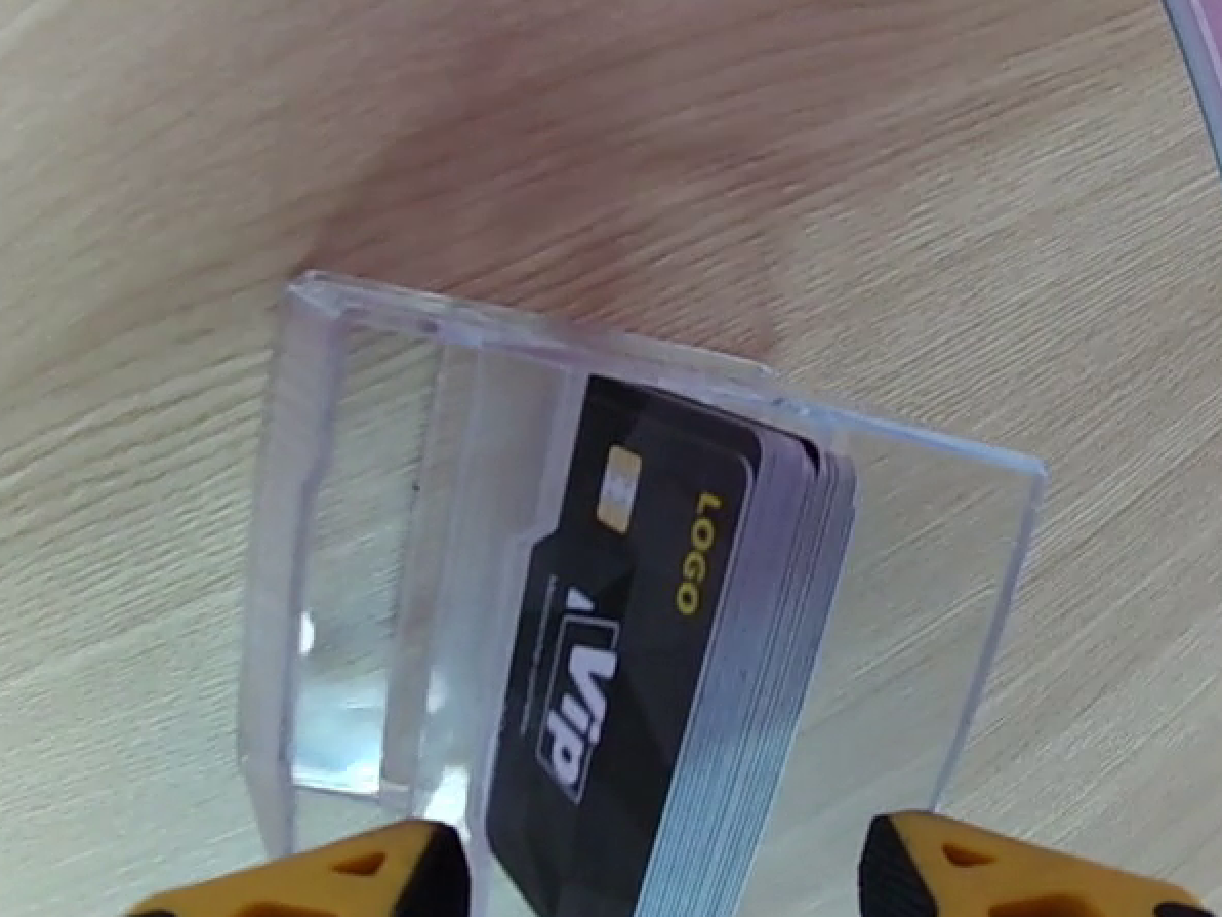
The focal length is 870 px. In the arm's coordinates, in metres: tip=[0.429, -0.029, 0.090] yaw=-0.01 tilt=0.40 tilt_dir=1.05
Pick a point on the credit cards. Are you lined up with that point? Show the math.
Credit cards: pixel (669, 669)
Spot straight below the gripper: (642, 784)
Offset right in the image ≈ 0.004 m
Offset up in the image ≈ 0.016 m
Image right, in the arm's axes = (cos(yaw), sin(yaw)) = (cos(-0.01), sin(-0.01)) = (1.000, -0.010)
Image up, in the arm's axes = (-sin(yaw), cos(yaw)) = (0.010, 1.000)
Move = offset right × image right + offset up × image up = 0.004 × (1.000, -0.010) + 0.016 × (0.010, 1.000) = (0.004, 0.016) m
Goal = tip + move = (0.429, -0.029) + (0.004, 0.016) = (0.433, -0.013) m
Length of the move = √(0.004² + 0.016²) = 0.016 m
Lined up (within 0.02 m)? 0.016 < 0.02, so yes
